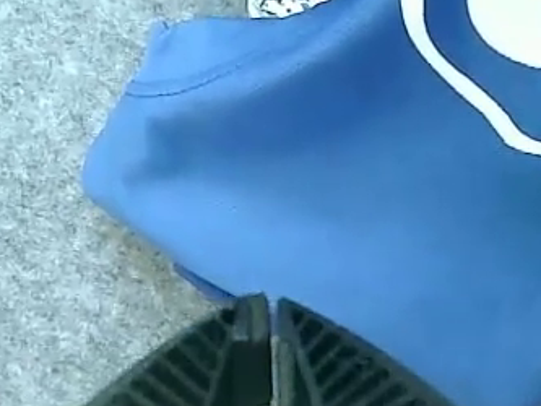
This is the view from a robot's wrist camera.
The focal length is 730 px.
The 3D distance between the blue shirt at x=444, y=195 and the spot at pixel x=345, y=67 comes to 4 centimetres.
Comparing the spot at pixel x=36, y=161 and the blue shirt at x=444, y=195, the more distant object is the spot at pixel x=36, y=161.
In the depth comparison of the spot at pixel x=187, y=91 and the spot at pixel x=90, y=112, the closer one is the spot at pixel x=187, y=91.
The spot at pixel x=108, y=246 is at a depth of 26 centimetres.
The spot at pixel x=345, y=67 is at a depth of 18 centimetres.
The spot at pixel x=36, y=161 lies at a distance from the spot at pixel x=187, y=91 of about 9 centimetres.
